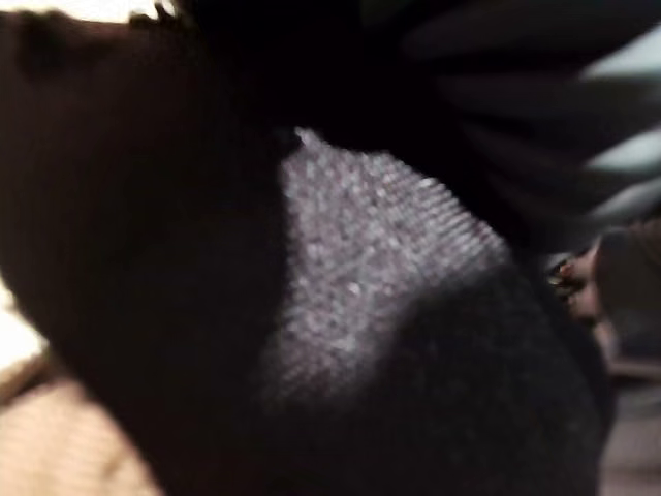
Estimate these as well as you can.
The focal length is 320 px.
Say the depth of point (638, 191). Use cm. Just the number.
7.0

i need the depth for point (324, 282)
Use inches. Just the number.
3.1

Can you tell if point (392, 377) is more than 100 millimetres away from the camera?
no

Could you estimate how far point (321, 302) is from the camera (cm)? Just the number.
7.9

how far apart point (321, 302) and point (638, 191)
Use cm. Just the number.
7.4

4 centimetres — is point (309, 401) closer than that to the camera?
no

